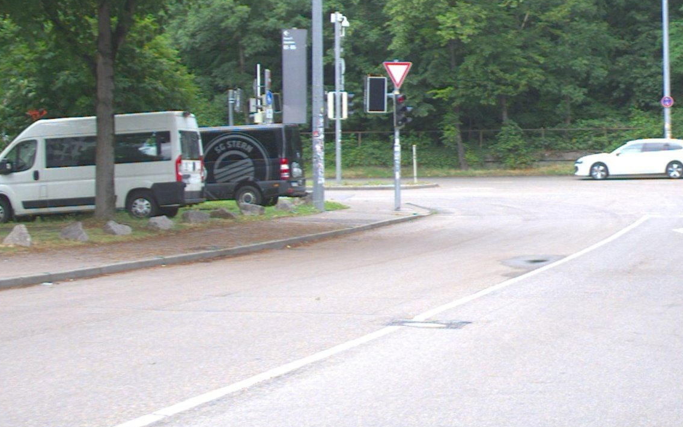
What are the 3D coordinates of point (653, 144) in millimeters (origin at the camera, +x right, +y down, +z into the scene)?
(11704, -2569, 76830)

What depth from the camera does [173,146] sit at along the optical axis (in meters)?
46.6

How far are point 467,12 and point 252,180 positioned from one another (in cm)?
2414

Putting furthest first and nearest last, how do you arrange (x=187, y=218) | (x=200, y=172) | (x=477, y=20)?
(x=477, y=20), (x=200, y=172), (x=187, y=218)

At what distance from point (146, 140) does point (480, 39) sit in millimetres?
32210

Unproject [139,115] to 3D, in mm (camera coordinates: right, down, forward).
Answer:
(-4588, -2226, 47020)

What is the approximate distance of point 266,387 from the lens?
14.8 meters

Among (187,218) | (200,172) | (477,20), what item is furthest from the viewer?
(477,20)

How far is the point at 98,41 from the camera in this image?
43.8 m

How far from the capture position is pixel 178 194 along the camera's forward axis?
46.8 metres

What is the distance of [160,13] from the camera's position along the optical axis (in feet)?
144

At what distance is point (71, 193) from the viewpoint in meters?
47.2

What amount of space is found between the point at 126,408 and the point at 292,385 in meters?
1.97

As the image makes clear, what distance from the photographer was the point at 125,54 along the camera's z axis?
140ft

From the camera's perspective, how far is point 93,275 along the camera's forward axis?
28.9m

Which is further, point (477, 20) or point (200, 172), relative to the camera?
point (477, 20)

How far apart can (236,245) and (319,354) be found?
20.5 meters

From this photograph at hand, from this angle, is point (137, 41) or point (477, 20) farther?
point (477, 20)

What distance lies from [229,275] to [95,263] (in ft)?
7.58

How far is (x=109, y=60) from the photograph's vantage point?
43237mm

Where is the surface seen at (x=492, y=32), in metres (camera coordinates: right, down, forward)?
(5.75, -6.86, 78.26)

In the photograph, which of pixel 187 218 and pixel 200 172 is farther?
pixel 200 172

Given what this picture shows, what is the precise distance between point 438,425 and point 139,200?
34664 millimetres
